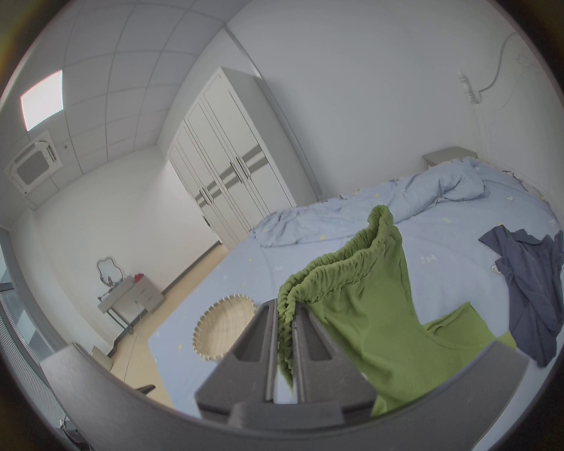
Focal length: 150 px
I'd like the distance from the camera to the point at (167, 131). approximately 2.45 metres
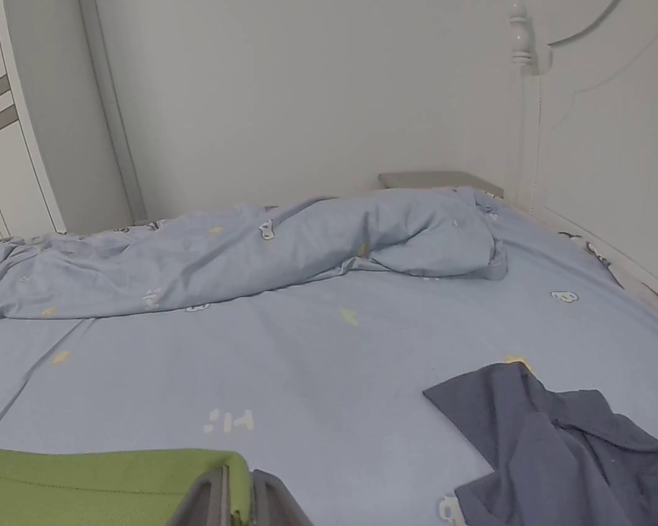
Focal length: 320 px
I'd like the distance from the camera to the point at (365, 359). approximately 0.37 metres
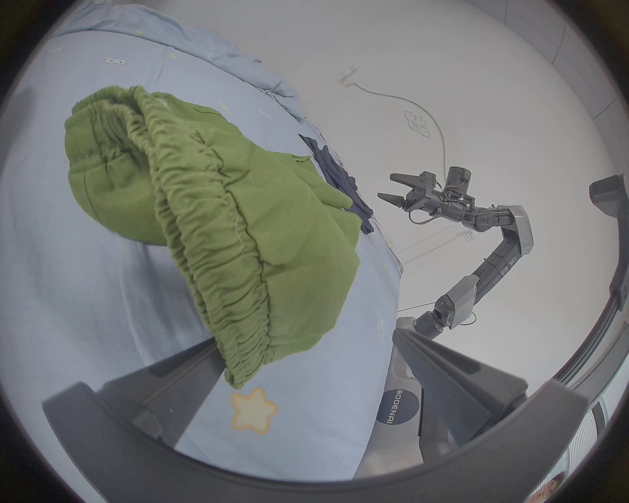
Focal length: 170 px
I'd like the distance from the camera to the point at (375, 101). approximately 0.83 metres
